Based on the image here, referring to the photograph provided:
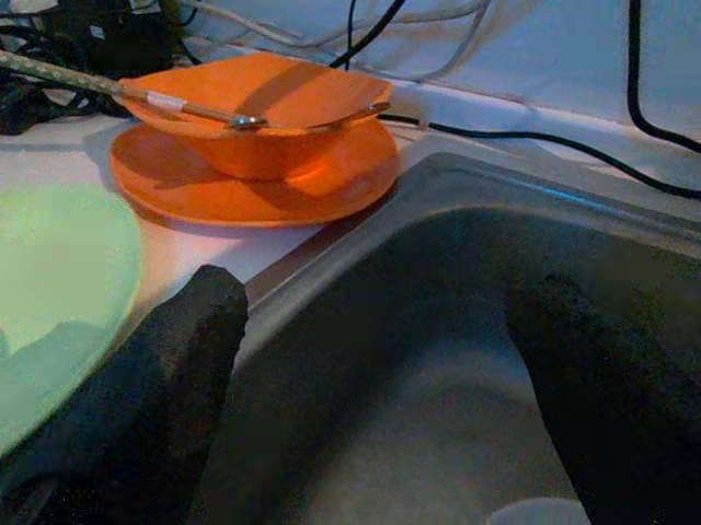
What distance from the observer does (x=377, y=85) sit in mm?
346

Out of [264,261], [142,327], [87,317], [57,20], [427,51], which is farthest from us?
[57,20]

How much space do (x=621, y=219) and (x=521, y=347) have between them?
279mm

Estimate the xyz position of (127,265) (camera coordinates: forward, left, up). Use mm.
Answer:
(235, 120, -4)

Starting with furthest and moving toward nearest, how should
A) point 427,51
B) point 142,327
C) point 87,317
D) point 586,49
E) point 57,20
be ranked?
1. point 57,20
2. point 427,51
3. point 586,49
4. point 87,317
5. point 142,327

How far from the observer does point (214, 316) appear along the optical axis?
0.263 feet

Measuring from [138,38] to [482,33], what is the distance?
0.415 metres

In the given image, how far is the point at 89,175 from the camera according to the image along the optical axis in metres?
0.335

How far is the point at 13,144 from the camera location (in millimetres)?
380

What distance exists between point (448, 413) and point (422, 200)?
183 mm

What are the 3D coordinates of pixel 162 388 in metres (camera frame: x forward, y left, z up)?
(0.063, 0.027, -0.019)

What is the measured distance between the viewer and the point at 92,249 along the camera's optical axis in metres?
0.247

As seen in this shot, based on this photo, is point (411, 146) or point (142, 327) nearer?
point (142, 327)

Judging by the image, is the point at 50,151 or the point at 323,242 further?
the point at 50,151

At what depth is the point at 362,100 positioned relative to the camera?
347 millimetres

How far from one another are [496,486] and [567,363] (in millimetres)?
298

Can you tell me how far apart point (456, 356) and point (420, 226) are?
13.7cm

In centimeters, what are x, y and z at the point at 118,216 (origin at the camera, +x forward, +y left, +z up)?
(26.3, 14.0, 2.6)

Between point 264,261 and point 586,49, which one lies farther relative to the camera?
point 586,49

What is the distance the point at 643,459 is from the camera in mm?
63

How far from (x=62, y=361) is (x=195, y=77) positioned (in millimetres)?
269

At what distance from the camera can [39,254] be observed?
24.7 centimetres

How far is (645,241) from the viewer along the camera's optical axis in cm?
30.3
